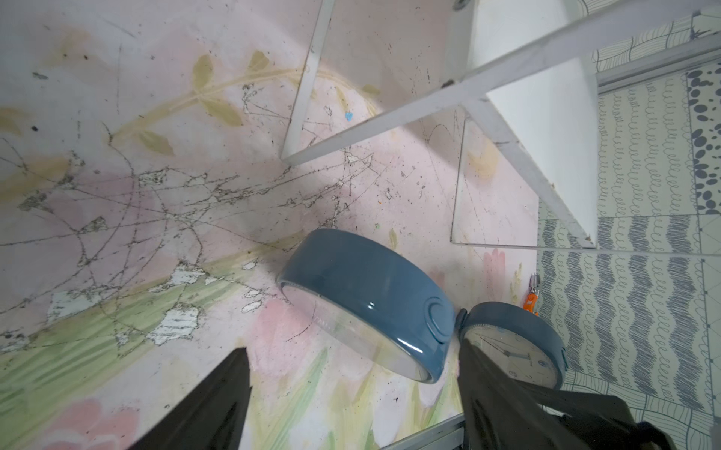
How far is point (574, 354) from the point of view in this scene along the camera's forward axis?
620mm

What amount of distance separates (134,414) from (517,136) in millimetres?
261

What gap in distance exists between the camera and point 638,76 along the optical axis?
0.629m

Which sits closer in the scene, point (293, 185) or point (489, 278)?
point (293, 185)

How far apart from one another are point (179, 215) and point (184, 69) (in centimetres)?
9.4

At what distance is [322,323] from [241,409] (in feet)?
0.495

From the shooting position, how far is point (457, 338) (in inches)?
15.31

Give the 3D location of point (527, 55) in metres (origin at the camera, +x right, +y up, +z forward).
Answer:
(0.053, 0.047, 0.078)

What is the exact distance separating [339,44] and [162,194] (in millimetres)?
212

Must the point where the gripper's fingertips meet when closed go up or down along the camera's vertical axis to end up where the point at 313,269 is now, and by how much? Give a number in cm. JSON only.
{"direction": "up", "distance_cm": 2.3}

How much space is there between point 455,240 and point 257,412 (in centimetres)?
32.8

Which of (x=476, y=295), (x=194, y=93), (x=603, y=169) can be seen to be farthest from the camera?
(x=603, y=169)

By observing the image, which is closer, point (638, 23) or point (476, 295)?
point (638, 23)

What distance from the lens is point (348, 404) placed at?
0.835ft

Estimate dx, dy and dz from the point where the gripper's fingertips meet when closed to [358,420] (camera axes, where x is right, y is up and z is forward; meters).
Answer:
(0.003, -0.145, 0.166)

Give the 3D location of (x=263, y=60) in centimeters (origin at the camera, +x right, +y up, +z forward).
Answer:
(-7.6, 12.3, 20.9)

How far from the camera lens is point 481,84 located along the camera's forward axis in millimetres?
92

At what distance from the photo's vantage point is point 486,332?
0.348 m

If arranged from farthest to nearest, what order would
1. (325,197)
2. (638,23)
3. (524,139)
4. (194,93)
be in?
(325,197), (194,93), (524,139), (638,23)

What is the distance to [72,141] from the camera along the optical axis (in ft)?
0.457

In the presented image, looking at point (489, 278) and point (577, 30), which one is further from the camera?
point (489, 278)

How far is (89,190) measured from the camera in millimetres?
143

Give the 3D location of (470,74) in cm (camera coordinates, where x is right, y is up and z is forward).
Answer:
(4.1, 4.9, 9.1)

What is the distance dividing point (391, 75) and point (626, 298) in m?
0.714

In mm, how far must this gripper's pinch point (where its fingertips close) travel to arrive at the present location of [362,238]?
65

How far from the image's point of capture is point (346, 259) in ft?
0.461

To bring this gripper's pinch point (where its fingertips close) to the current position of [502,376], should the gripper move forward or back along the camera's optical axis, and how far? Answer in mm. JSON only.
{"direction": "back", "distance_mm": 18}
